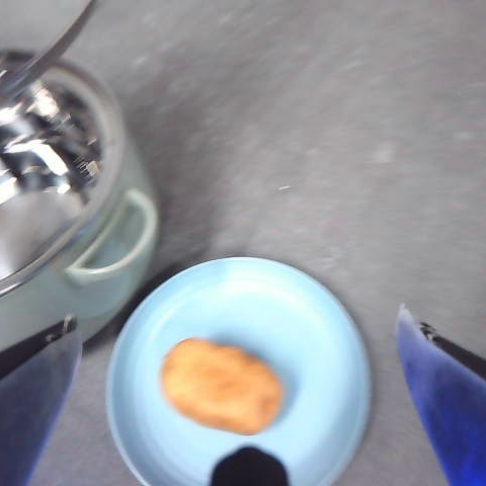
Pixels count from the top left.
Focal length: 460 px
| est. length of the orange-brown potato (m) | 0.088 |
